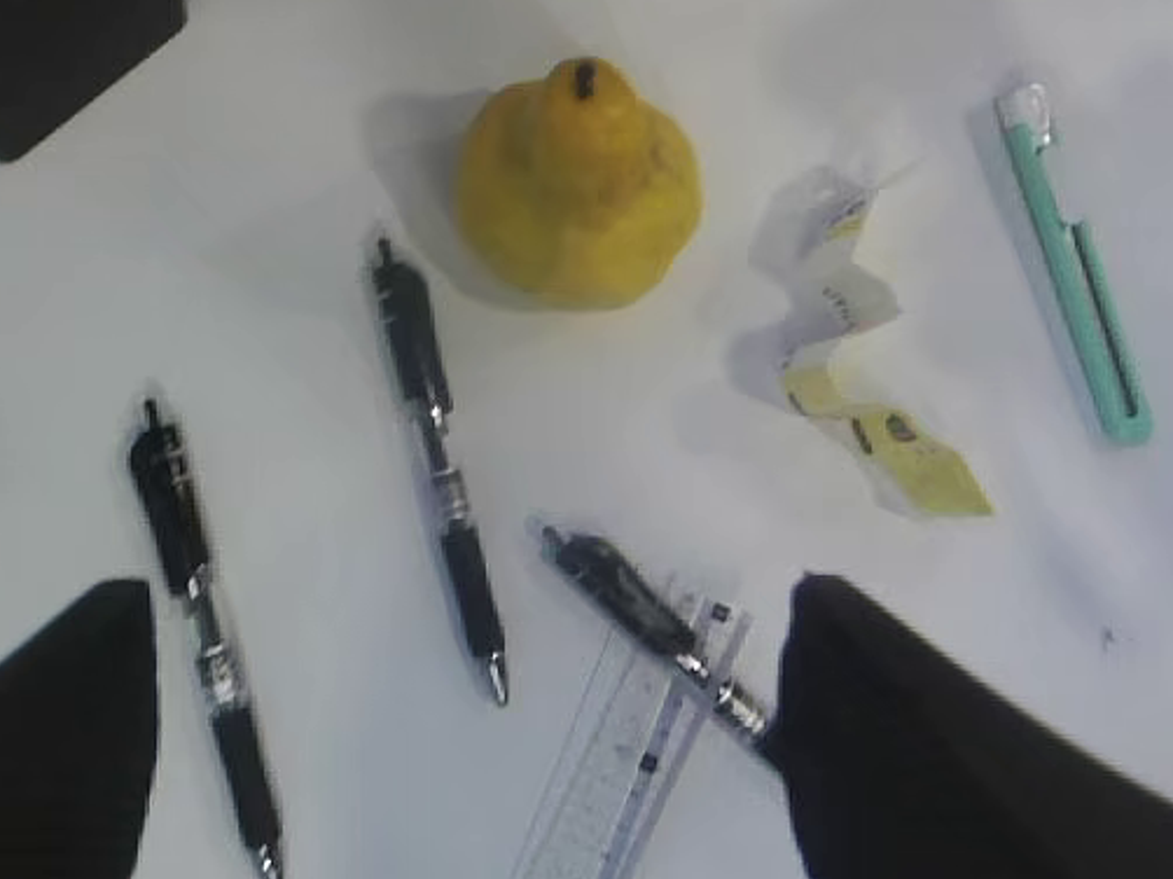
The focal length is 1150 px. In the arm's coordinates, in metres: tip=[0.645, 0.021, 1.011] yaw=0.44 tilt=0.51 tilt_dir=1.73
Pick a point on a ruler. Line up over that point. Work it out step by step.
Ruler: pixel (639, 723)
Going straight down, the gripper lands at: (342, 549)
Offset right in the image ≈ 0.093 m
Offset up in the image ≈ -0.053 m
Image right, in the arm's axes = (cos(yaw), sin(yaw)) = (cos(0.44), sin(0.44)) = (0.905, 0.426)
Image up, in the arm's axes = (-sin(yaw), cos(yaw)) = (-0.426, 0.905)
Move = offset right * image right + offset up * image up = 0.093 * (0.905, 0.426) + (-0.053) * (-0.426, 0.905) = (0.107, -0.008) m
New position = tip + move = (0.645, 0.021) + (0.107, -0.008) = (0.752, 0.013) m
Distance to move = sqrt(0.107^2 + (-0.008)^2) = 0.107 m
Lined up before the move (within 0.02 m)? 0.107 >= 0.02, so no
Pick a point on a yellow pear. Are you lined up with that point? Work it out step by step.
Yellow pear: pixel (580, 202)
Going straight down, the gripper lands at: (342, 549)
Offset right in the image ≈ 0.059 m
Offset up in the image ≈ 0.096 m
Image right, in the arm's axes = (cos(yaw), sin(yaw)) = (cos(0.44), sin(0.44)) = (0.905, 0.426)
Image up, in the arm's axes = (-sin(yaw), cos(yaw)) = (-0.426, 0.905)
Move = offset right * image right + offset up * image up = 0.059 * (0.905, 0.426) + 0.096 * (-0.426, 0.905) = (0.012, 0.112) m
New position = tip + move = (0.645, 0.021) + (0.012, 0.112) = (0.657, 0.133) m
Distance to move = sqrt(0.012^2 + 0.112^2) = 0.113 m
Lined up (within 0.02 m)? 0.113 >= 0.02, so no
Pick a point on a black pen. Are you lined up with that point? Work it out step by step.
Black pen: pixel (160, 464)
Going straight down, the gripper lands at: (342, 549)
Offset right in the image ≈ -0.055 m
Offset up in the image ≈ 0.026 m
Image right, in the arm's axes = (cos(yaw), sin(yaw)) = (cos(0.44), sin(0.44)) = (0.905, 0.426)
Image up, in the arm's axes = (-sin(yaw), cos(yaw)) = (-0.426, 0.905)
Move = offset right * image right + offset up * image up = -0.055 * (0.905, 0.426) + 0.026 * (-0.426, 0.905) = (-0.061, 0.000) m
New position = tip + move = (0.645, 0.021) + (-0.061, 0.000) = (0.584, 0.021) m
Distance to move = sqrt((-0.061)^2 + 0.000^2) = 0.061 m
Lined up (within 0.02 m)? 0.061 >= 0.02, so no
